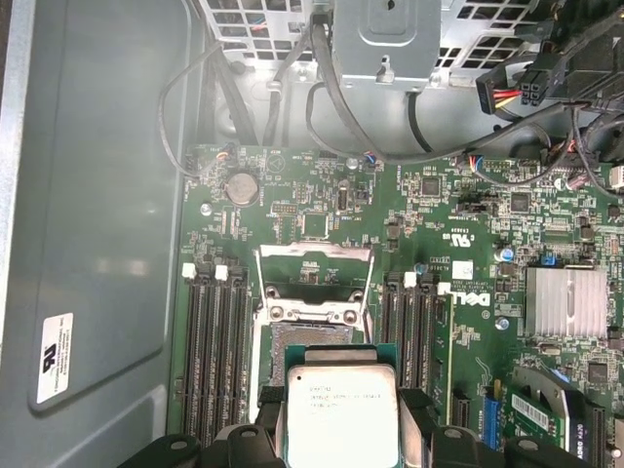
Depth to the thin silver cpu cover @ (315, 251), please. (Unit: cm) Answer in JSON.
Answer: {"answer_cm": 25.0}
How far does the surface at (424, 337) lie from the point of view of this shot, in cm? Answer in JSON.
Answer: {"answer_cm": 24.2}
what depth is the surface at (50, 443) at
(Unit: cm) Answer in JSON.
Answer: {"answer_cm": 14.3}
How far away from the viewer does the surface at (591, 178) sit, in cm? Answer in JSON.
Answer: {"answer_cm": 24.3}
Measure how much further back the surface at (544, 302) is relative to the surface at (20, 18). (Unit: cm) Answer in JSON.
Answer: {"answer_cm": 12.5}
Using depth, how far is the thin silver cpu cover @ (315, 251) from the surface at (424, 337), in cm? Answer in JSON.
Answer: {"answer_cm": 8.7}
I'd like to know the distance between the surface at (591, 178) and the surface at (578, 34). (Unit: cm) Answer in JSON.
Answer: {"answer_cm": 10.6}
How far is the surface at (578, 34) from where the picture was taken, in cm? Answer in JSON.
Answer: {"answer_cm": 17.3}
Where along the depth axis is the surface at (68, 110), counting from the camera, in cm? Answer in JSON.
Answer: {"answer_cm": 14.1}
